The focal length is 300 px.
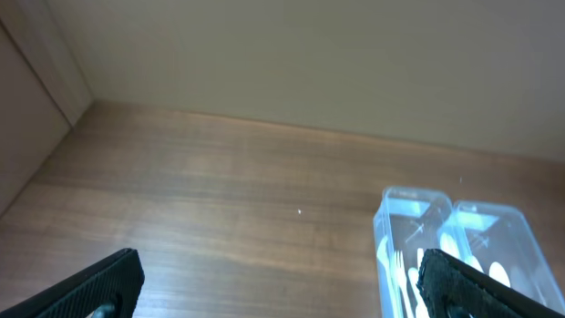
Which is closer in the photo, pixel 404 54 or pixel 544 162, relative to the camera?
pixel 404 54

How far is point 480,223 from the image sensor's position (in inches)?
23.86

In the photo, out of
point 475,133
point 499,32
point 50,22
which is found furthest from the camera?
point 475,133

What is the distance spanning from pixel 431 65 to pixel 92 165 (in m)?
0.787

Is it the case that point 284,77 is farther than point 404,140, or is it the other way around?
point 404,140

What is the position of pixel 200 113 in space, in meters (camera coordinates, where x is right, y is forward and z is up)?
(-0.223, 0.811, 0.125)

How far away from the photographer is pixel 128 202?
2.064 ft

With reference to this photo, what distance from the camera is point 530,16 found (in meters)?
0.513

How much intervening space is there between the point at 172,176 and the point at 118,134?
209 millimetres

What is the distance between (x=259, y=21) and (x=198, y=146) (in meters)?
0.330

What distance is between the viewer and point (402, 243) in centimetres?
59.9

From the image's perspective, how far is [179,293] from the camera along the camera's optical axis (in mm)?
521

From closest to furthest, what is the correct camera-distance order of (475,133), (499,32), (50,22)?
1. (499,32)
2. (50,22)
3. (475,133)

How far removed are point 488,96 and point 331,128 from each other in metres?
0.364

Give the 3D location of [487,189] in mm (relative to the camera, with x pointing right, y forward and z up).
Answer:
(491, 702, -72)

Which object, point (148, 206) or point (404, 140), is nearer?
point (148, 206)

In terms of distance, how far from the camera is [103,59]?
707 millimetres

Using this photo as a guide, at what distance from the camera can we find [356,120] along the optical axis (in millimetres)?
761

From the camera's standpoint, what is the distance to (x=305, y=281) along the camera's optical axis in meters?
0.547

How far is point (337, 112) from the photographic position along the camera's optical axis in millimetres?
746

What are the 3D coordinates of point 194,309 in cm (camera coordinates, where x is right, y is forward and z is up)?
(-15.1, 50.7, -25.9)

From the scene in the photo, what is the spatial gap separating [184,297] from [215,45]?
50.6cm

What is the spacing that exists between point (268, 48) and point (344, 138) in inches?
12.01
